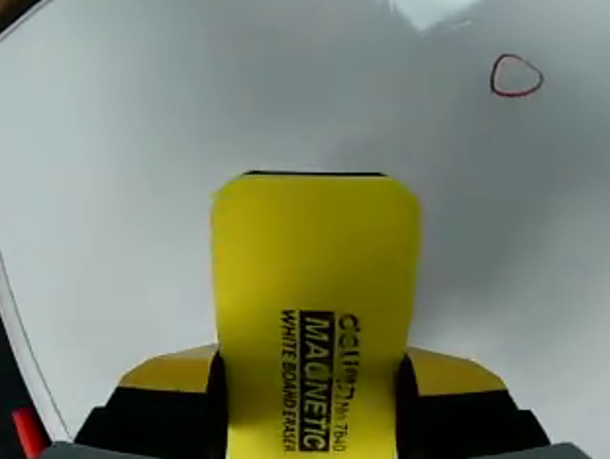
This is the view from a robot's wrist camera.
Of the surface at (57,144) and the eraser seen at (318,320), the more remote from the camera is the surface at (57,144).
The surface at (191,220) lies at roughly 22.1 cm from the camera.
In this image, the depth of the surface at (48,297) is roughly 22.2 cm.
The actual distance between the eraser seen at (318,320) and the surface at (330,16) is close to 21.5 cm.
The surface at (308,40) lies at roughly 23.8 cm from the camera.
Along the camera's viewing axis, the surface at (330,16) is 24.1 cm out.
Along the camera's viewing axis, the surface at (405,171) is 21.2 cm out.
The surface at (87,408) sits 20.3 cm from the camera.
